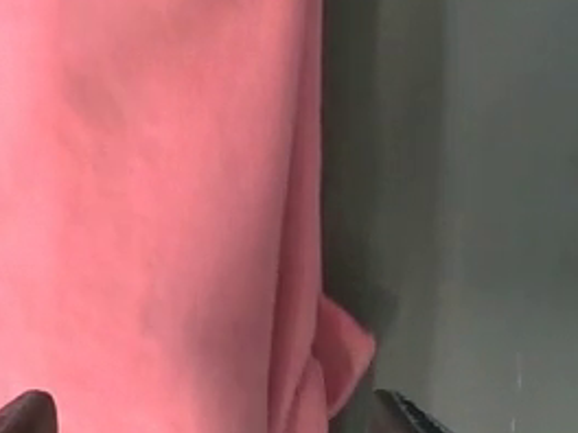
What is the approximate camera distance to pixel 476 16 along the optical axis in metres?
0.16

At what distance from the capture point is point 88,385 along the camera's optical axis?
18.3 cm

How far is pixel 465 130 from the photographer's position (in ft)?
0.55

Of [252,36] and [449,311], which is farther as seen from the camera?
[449,311]

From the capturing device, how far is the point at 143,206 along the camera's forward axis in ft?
0.55

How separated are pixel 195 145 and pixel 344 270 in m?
0.04

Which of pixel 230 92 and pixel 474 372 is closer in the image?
pixel 230 92

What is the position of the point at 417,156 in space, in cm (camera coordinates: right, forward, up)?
(2.5, 17.1, 1.1)

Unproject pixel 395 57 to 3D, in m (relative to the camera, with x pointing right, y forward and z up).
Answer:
(0.020, 0.167, 0.030)

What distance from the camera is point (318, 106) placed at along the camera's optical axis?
0.16 meters

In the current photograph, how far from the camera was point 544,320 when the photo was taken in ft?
0.55

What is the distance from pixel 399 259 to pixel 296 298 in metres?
0.03

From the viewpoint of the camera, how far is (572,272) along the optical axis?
0.542ft

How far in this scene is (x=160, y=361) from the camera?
0.565ft

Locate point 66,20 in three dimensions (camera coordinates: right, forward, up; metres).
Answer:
(-0.042, 0.164, 0.037)

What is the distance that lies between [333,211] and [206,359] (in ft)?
0.13

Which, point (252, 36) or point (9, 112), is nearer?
point (252, 36)

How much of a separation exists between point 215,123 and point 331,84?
28 millimetres

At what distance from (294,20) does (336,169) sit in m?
0.04

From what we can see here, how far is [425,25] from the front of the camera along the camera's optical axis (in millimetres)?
164

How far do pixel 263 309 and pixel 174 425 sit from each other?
0.03 meters
